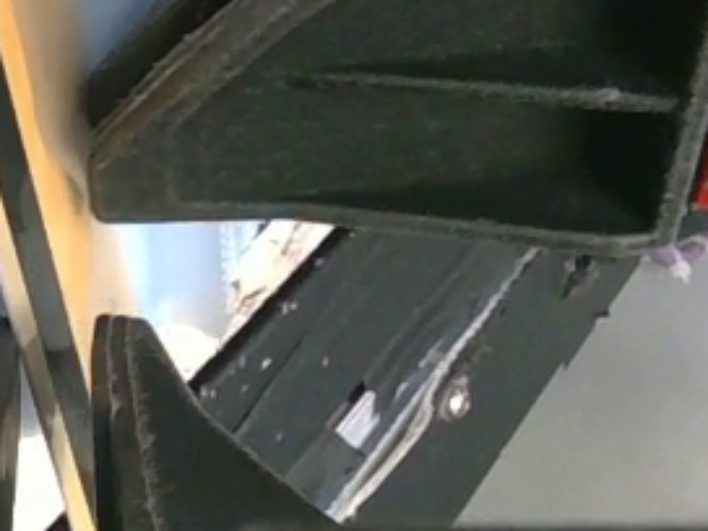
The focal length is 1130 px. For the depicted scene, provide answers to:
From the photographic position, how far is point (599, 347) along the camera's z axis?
0.44m

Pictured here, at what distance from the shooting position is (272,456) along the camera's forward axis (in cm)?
27.1

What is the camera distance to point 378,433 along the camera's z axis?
0.31 meters

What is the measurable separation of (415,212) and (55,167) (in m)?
0.05

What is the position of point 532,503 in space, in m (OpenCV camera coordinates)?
(0.058, 0.082, 0.417)

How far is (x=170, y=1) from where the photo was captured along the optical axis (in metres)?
0.17

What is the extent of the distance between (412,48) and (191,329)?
0.09 meters

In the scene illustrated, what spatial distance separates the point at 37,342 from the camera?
149 millimetres

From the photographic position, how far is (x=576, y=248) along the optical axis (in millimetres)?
165

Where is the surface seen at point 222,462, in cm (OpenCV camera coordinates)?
(-1.1, 1.6, 9.4)

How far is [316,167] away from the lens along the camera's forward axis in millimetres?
162

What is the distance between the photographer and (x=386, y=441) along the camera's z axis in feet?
1.02

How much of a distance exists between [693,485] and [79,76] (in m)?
0.49

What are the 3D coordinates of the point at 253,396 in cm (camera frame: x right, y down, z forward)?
(-2.4, 3.0, 25.9)

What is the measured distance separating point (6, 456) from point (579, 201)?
0.09 metres

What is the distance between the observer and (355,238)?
0.28 meters

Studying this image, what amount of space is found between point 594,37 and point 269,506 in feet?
0.30
